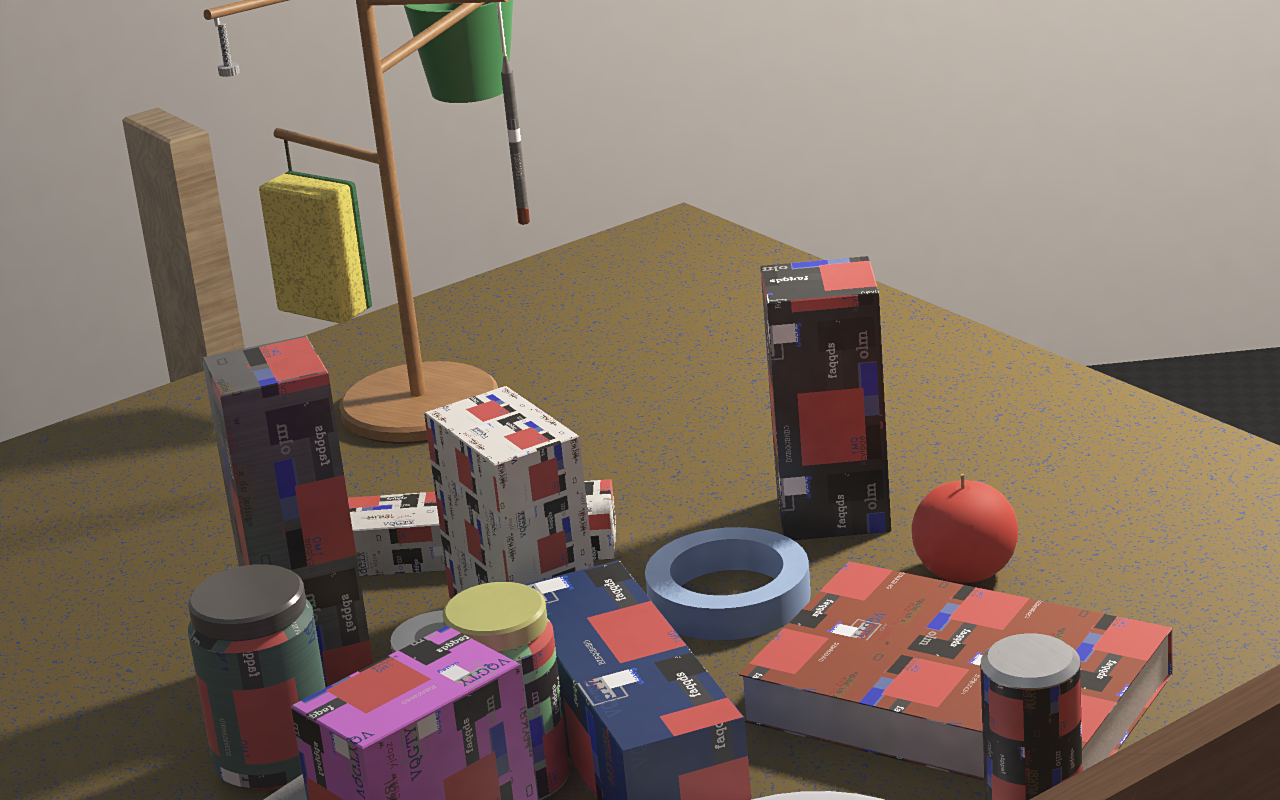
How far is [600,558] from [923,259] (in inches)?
89.84

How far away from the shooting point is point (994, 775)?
139.9 cm

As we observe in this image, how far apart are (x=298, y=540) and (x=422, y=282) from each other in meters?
2.380

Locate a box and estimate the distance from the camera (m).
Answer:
(827,397), 1.749 m

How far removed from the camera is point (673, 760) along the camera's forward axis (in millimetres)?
1462

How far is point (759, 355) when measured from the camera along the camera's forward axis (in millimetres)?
2077

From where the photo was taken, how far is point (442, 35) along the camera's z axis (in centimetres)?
203.9

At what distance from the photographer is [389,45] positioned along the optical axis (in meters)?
3.820

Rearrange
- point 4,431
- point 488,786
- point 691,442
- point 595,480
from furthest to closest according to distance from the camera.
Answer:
point 4,431
point 691,442
point 595,480
point 488,786

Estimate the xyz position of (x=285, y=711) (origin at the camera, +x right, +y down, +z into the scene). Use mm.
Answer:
(-212, 186, 1546)

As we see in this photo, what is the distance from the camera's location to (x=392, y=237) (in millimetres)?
1973

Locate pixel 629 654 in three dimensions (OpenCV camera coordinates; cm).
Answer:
(-0.6, 15.2, 154.1)

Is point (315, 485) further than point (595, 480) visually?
No

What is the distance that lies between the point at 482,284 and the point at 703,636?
0.654 meters

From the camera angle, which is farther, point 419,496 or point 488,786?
point 419,496

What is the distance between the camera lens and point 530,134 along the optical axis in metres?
3.889

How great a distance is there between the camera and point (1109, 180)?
3.960 meters

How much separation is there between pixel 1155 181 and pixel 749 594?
7.982ft
